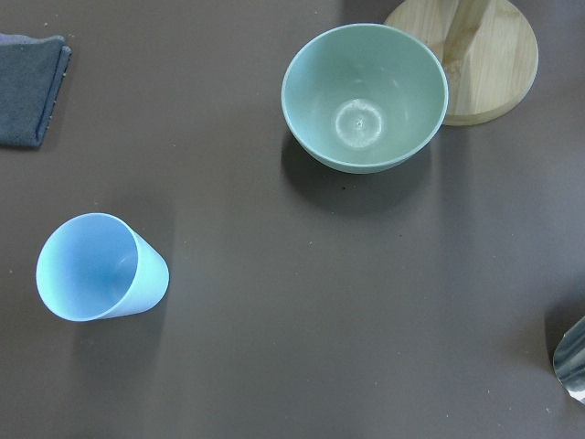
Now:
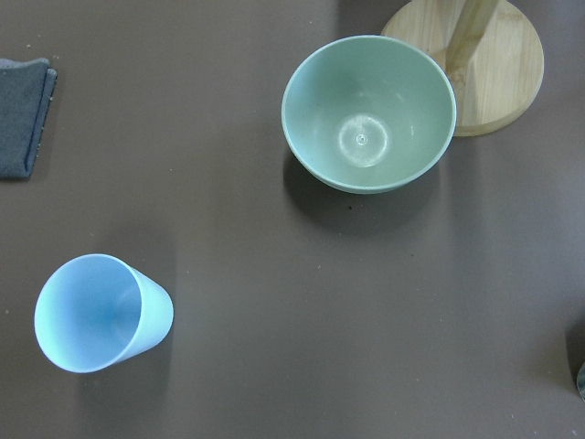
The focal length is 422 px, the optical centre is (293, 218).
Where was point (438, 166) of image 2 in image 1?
[430, 153]
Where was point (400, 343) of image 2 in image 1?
[385, 318]
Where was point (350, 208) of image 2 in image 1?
[344, 188]
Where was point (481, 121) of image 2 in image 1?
[474, 111]
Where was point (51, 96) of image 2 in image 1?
[65, 72]
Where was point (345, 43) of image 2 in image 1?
[345, 30]
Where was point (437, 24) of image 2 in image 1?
[436, 17]
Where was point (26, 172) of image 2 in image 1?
[37, 141]
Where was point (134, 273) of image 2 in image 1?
[133, 234]
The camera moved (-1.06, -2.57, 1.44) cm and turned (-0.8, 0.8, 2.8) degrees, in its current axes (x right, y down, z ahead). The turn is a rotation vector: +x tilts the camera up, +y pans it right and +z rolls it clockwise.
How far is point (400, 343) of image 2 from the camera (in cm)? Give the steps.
Match in image 1: (385, 318)
Lens distortion: small
Corrected for the turn = (385, 318) rotated by (0.8, -0.8, -2.8) degrees = (383, 307)
Disparity in y = 307 - 343 = -36 px
Pixels from centre = 307 - 218 = 89 px
Depth = (focal length · move down - pixels from centre · move ahead) / disparity = (422 · (-2.57) - 89 · 1.44) / (-36) = (-1084.54 - 128.16) / (-36) = -1212.7 / (-36) = 33.7 cm
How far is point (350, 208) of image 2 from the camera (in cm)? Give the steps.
Match in image 1: (344, 188)
Lens distortion: small
Corrected for the turn = (344, 188) rotated by (0.8, -0.8, -2.8) degrees = (336, 180)
Disparity in y = 180 - 208 = -28 px
Pixels from centre = 180 - 218 = -38 px
Depth = (focal length · move down - pixels from centre · move ahead) / disparity = (422 · (-2.57) - (-38) · 1.44) / (-28) = (-1084.54 - (-54.72)) / (-28) = -1029.82 / (-28) = 36.8 cm
